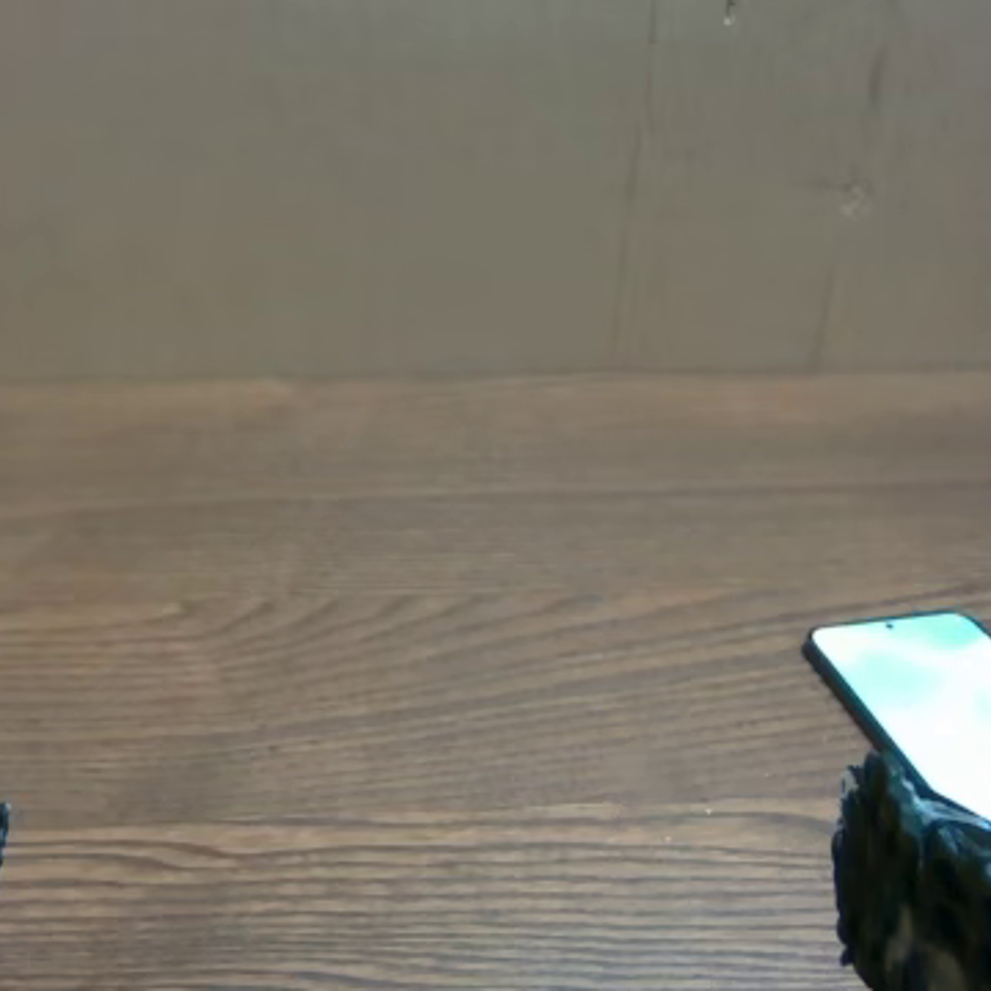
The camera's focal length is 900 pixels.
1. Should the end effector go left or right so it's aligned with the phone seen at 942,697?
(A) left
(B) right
(B) right
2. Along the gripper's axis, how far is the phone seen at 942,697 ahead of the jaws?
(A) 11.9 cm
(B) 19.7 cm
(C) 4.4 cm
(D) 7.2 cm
(B) 19.7 cm
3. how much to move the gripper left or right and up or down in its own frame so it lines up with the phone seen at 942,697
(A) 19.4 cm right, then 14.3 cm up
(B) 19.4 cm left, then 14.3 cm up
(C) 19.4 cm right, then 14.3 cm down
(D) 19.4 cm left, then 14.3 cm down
(C) 19.4 cm right, then 14.3 cm down
